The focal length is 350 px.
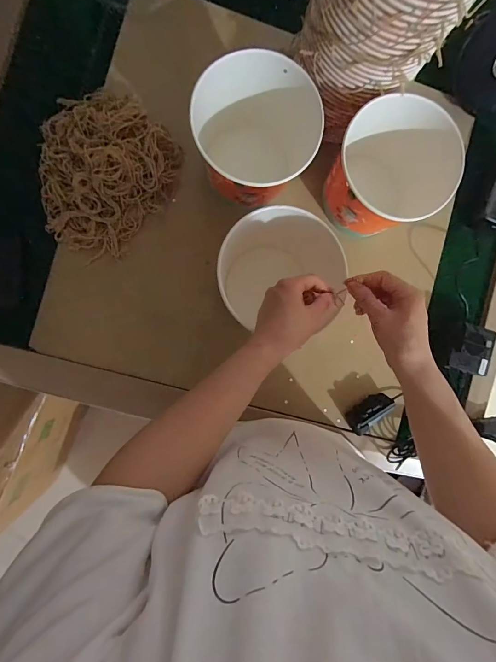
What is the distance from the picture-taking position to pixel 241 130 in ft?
1.709

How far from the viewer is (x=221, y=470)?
322mm

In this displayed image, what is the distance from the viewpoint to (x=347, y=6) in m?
0.365

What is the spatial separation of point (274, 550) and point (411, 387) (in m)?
0.228

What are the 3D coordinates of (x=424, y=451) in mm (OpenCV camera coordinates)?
(188, 128, 364)

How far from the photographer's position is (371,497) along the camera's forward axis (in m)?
0.292

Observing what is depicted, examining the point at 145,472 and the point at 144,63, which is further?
the point at 144,63

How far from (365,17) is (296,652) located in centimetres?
53.0

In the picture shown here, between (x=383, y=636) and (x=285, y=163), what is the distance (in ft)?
1.883

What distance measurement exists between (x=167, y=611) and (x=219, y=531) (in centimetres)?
5.7

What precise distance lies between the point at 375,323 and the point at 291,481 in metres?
0.186

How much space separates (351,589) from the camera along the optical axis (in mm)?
205

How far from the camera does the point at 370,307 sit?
372 mm

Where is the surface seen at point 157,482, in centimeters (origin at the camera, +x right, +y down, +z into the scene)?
(-8.3, 13.8, 31.6)

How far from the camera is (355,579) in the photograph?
213 mm

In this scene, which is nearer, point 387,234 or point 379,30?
point 379,30

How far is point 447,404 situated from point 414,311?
0.098 m

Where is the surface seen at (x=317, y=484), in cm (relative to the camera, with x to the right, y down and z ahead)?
(6.3, 13.9, 31.0)

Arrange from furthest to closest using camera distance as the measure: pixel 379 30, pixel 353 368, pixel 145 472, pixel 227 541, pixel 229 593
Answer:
pixel 353 368 > pixel 379 30 > pixel 145 472 > pixel 227 541 > pixel 229 593

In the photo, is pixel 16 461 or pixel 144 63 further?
pixel 16 461

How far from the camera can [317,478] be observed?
1.060 ft

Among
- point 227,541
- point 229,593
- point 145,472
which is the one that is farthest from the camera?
point 145,472

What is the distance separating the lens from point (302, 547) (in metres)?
0.225
